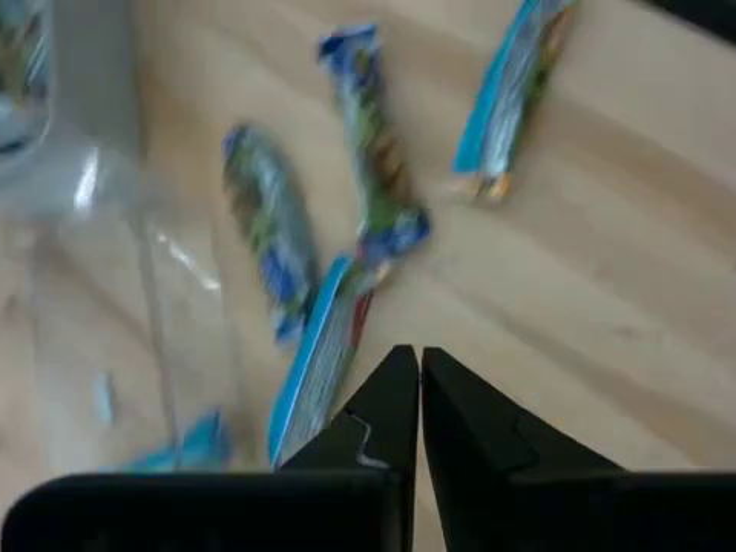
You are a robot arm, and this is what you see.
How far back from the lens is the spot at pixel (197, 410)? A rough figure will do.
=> ~0.30 meters
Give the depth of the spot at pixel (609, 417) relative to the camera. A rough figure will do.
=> ~0.25 meters
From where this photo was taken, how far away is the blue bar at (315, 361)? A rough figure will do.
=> ~0.26 meters
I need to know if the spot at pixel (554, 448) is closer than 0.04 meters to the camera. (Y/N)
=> N
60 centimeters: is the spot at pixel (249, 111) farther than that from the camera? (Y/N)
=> N
